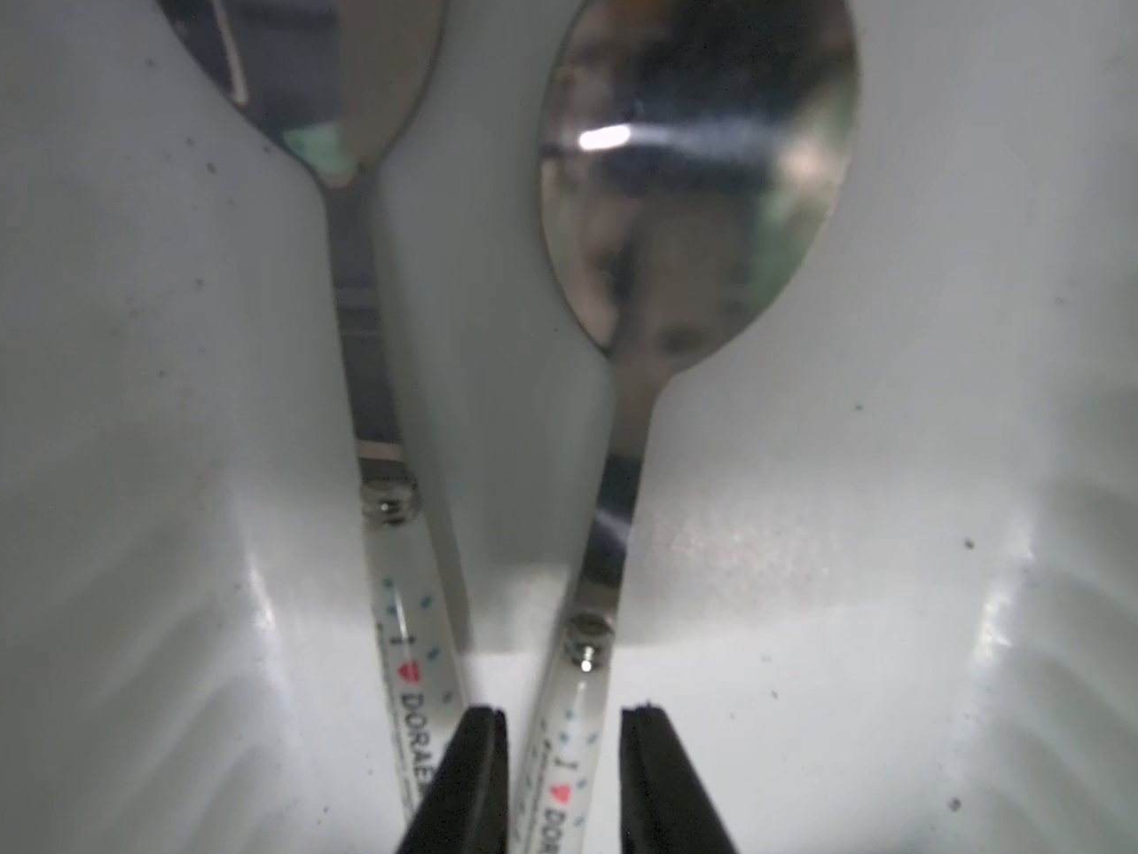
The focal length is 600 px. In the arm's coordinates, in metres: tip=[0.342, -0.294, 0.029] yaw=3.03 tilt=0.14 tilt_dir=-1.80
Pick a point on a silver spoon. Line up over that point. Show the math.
Silver spoon: pixel (701, 103)
Where the gripper would land: (562, 671)
Gap right in the image ≈ 0.015 m
Gap up in the image ≈ 0.086 m
Image right, in the arm's axes = (cos(yaw), sin(yaw)) = (cos(3.03), sin(3.03)) = (-0.994, 0.111)
Image up, in the arm's axes = (-sin(yaw), cos(yaw)) = (-0.111, -0.994)
Move = gap right × image right + gap up × image up = 0.015 × (-0.994, 0.111) + 0.086 × (-0.111, -0.994) = (-0.024, -0.084) m
Target = tip + move = (0.342, -0.294) + (-0.024, -0.084) = (0.318, -0.378) m
Length of the move = √((-0.024)² + (-0.084)²) = 0.087 m
Lined up already (within 0.02 m)? 0.087 ≥ 0.02, so no
